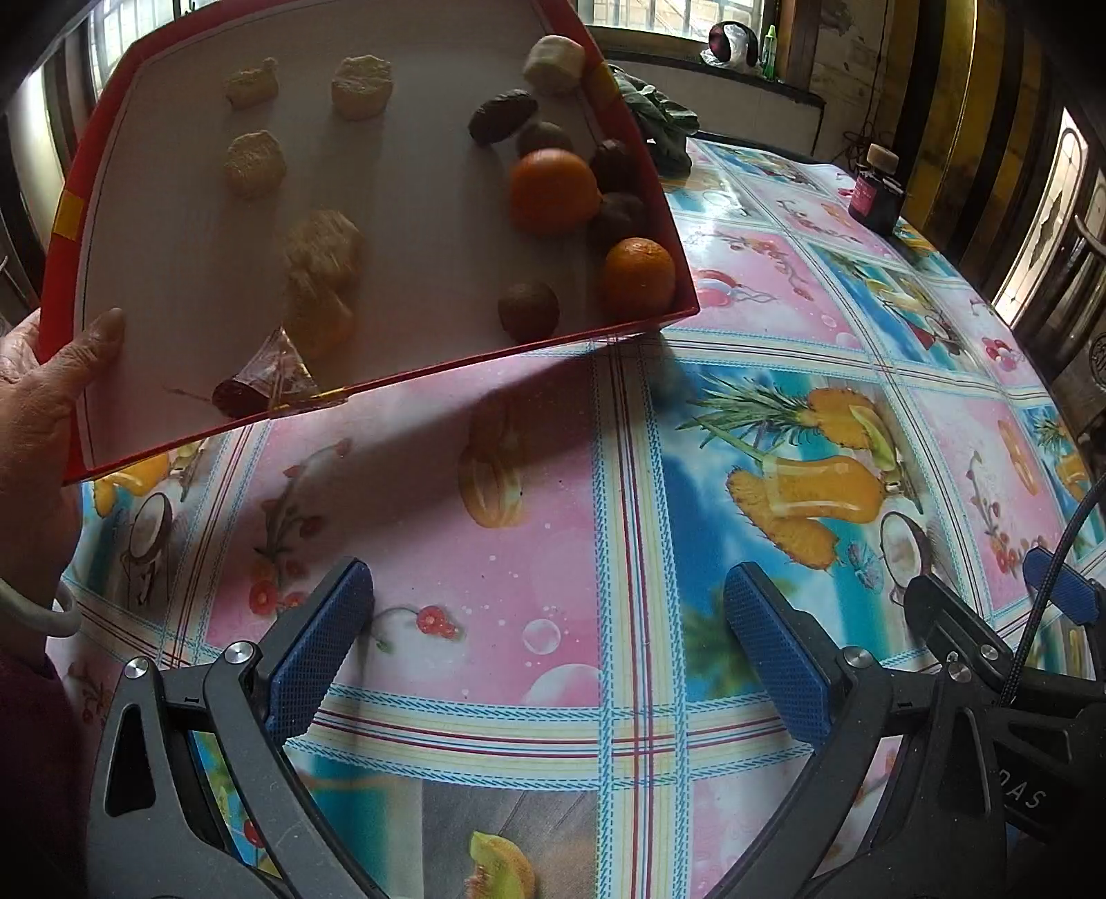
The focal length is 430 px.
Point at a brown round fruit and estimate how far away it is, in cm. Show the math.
Position in the image: (527, 307)
Opposite edges: (499, 319), (558, 304)
Apparent size = √((558 − 499)² + (319 − 304)²) = 61 px
Actual size ≈ 2.0 cm
Distance = focal length × actual size / apparent size = 430 × 2.0 / 61 = 14.1 cm
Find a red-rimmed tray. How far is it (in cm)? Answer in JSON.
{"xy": [416, 189], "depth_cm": 12.5}
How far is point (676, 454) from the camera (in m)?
0.14
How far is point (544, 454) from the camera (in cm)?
13.8
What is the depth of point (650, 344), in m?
0.17
